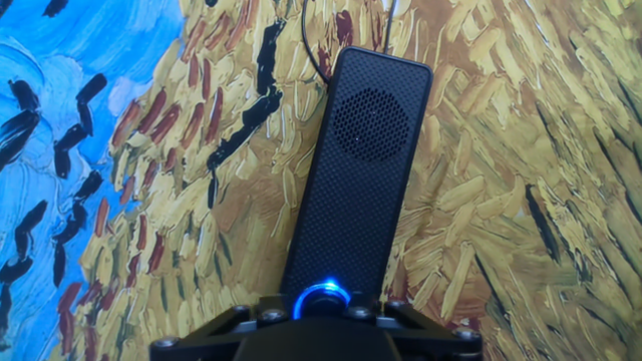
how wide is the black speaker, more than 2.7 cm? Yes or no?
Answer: yes
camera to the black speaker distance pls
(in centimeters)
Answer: 26.4 cm
